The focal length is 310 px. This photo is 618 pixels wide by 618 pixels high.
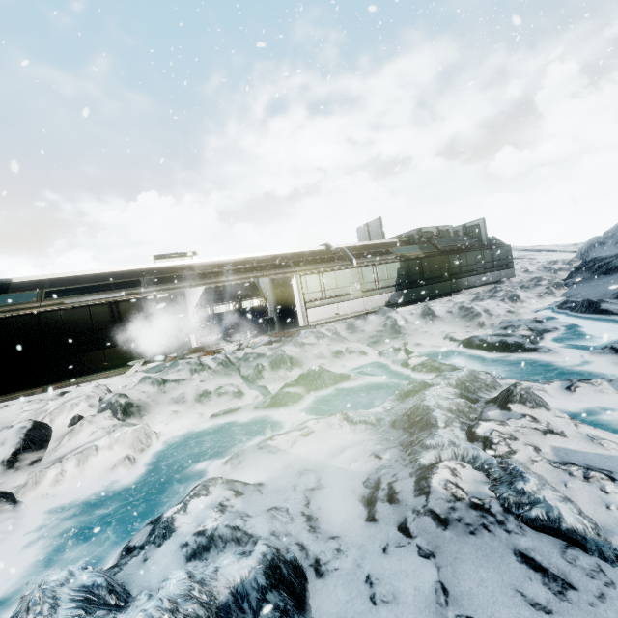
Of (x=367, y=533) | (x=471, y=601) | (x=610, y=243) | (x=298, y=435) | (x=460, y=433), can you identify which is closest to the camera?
(x=471, y=601)

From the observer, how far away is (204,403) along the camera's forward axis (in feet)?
28.0

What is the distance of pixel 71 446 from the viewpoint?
6.71 meters

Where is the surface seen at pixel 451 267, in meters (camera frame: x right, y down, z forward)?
(9.61, -2.77, 20.84)

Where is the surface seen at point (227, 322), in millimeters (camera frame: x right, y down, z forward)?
(-5974, 954, 22625)

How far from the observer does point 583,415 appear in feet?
17.8

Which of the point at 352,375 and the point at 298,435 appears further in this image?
the point at 352,375

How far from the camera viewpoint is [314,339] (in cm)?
1238

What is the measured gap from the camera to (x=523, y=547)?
279cm

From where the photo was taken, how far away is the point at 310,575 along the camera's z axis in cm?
302

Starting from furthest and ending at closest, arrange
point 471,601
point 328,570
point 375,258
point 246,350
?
1. point 375,258
2. point 246,350
3. point 328,570
4. point 471,601

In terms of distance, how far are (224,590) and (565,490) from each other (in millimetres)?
3609

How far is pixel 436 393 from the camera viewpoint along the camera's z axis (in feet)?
19.8

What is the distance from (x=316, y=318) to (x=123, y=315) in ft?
28.8

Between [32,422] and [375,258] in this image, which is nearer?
[32,422]

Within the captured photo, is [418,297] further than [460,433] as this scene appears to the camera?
Yes

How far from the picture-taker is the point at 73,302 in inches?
480

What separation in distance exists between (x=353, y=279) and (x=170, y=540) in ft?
49.6

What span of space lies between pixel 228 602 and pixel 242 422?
5.41 metres

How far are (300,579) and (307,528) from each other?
2.09 feet

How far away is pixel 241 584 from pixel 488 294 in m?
19.8

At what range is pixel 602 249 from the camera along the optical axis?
98.1 ft

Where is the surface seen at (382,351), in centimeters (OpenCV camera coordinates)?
(276, 161, 1155)
